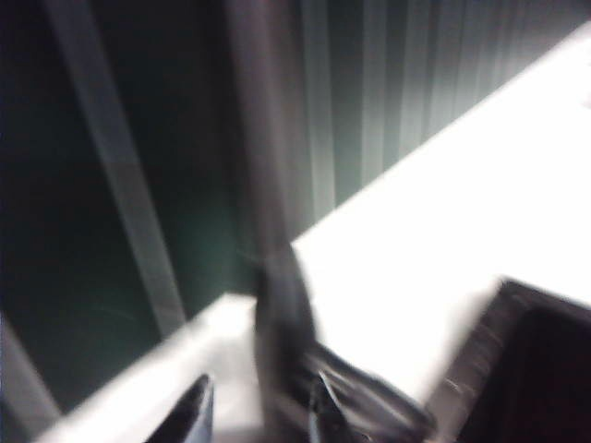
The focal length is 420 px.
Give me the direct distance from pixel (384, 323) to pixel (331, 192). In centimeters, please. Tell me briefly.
Pixel (384, 323) and pixel (331, 192) sit about 12 cm from each other.
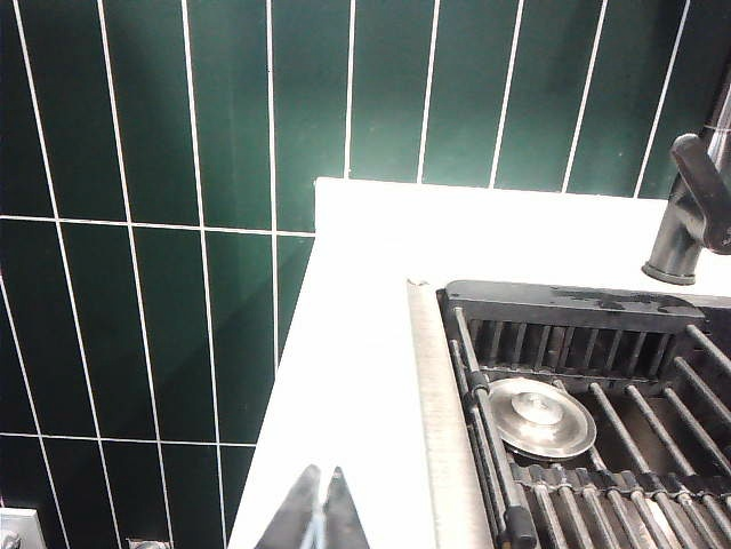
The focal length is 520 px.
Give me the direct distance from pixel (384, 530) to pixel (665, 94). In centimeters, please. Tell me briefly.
Pixel (384, 530) and pixel (665, 94) sit about 50 cm from each other.
